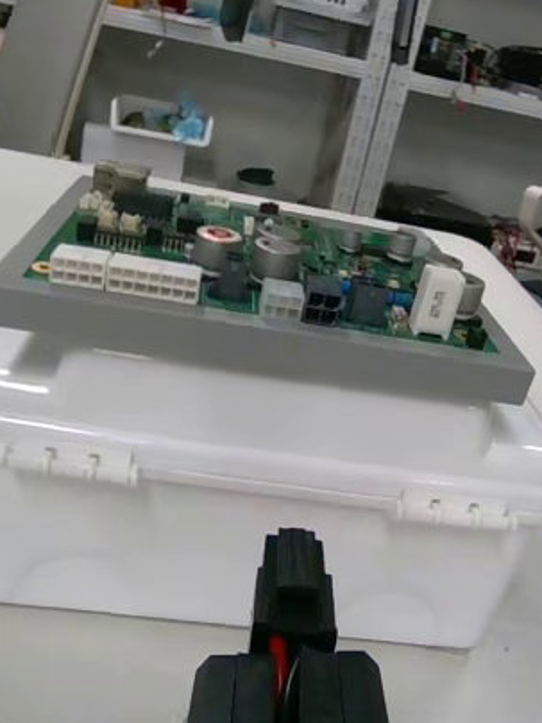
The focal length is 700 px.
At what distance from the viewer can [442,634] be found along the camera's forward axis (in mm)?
320

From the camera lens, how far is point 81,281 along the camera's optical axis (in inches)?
9.72

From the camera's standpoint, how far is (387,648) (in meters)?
0.321

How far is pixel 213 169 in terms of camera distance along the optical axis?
10.003ft

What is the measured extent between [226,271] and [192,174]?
290.9 centimetres

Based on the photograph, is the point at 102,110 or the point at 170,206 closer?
the point at 170,206

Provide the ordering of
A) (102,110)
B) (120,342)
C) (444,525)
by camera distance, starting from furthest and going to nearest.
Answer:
(102,110) → (444,525) → (120,342)

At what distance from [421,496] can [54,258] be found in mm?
161

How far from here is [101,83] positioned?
2.845 meters

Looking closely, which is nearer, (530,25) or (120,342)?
(120,342)

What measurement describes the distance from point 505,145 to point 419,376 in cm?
312.0

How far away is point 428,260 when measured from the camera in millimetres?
344

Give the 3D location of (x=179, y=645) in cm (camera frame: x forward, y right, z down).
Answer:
(30.4, -3.9, 12.2)

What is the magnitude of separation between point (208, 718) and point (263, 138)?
3071 mm

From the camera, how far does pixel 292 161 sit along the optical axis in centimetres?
305.0

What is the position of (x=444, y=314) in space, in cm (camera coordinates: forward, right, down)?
(25.4, 6.4, -1.7)

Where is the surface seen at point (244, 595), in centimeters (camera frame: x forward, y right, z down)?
(30.7, -1.2, 10.2)

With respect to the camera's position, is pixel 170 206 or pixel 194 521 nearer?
pixel 194 521

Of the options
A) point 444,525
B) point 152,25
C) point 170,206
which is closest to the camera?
point 444,525

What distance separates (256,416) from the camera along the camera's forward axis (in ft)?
0.860

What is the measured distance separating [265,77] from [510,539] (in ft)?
9.410

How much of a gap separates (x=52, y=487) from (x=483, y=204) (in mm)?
3192

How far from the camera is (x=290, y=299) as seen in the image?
0.251m
